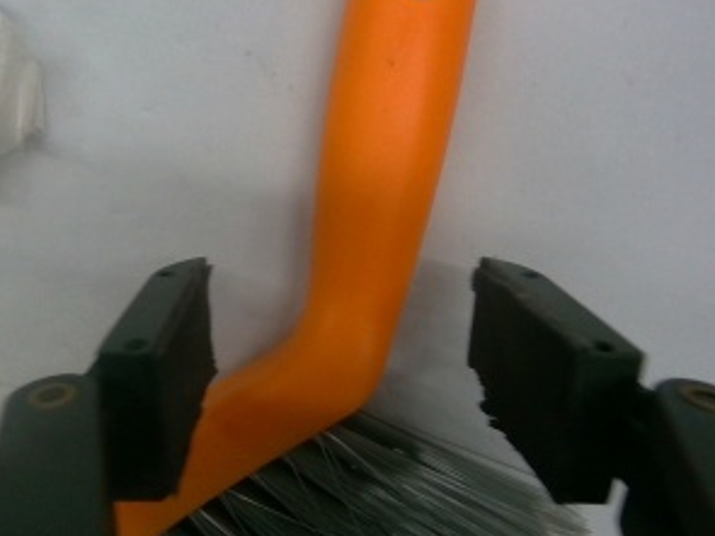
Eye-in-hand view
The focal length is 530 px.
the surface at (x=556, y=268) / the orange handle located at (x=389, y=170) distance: 4.7 centimeters
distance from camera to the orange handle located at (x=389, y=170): 10.1 centimeters
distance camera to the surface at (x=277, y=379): 10.2 centimeters
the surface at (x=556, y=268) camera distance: 12.3 centimeters
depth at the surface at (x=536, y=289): 8.7 centimeters
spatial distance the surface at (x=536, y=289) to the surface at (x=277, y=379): 5.0 centimeters
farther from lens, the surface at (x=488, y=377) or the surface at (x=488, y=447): the surface at (x=488, y=447)
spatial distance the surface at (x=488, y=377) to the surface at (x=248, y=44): 8.2 centimeters
